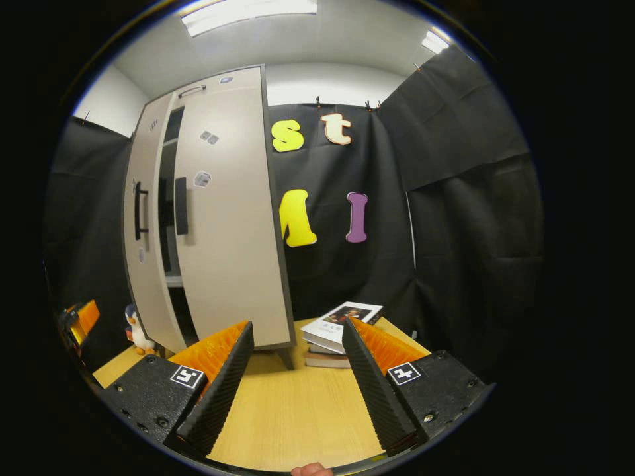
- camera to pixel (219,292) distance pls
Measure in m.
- About 0.376 m from the camera.
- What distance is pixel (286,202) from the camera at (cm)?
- Around 94.4 cm.
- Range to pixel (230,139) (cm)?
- 38.9 cm from the camera.
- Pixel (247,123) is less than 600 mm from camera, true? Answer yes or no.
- Yes.
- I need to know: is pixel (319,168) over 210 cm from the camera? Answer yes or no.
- No.
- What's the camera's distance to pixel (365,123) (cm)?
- Somewhere near 106.9 cm.
